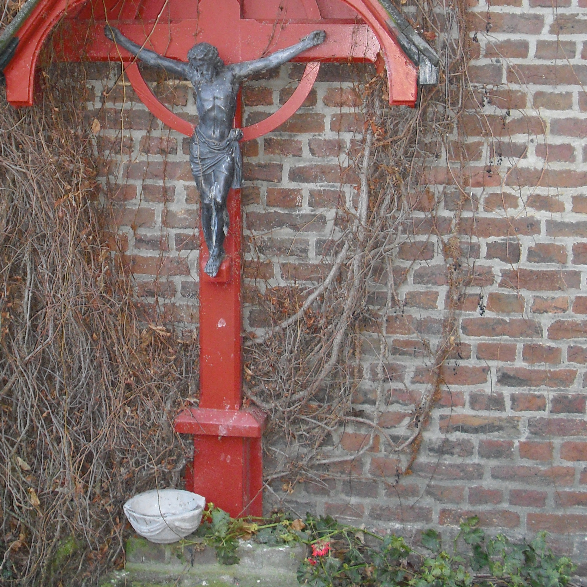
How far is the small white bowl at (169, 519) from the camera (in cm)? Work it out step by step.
Endpoints: (123, 508), (204, 508)
True size ≈ 21.3 cm
Size in pixels = 204 - 123 = 81 px
Focal length ≈ 1200 px
Depth = focal length × true size / size in pixels = 1200 × 21.3 / 81 = 315.6 cm
